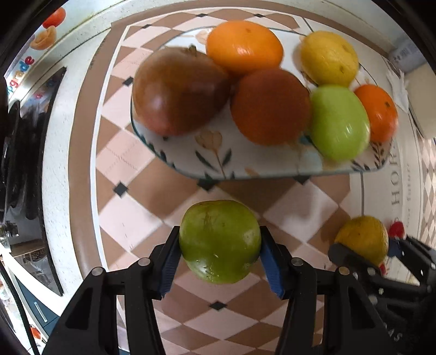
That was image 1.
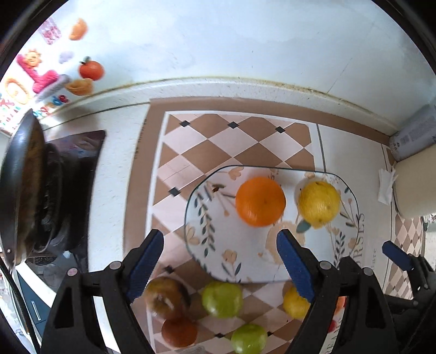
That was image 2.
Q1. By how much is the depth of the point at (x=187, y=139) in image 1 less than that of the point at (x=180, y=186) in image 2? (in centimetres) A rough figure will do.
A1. 13 cm

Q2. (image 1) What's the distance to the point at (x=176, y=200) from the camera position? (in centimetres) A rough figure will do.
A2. 14 cm

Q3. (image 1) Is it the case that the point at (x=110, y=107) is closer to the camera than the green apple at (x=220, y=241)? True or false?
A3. false

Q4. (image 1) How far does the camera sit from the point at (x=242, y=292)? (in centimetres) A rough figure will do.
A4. 13 cm

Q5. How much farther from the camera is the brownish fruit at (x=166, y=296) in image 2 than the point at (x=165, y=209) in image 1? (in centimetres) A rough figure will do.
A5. 3 cm

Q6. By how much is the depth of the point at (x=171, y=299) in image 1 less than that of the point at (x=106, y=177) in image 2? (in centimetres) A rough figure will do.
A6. 12 cm

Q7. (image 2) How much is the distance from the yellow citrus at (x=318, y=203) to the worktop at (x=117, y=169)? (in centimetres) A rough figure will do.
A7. 32 cm

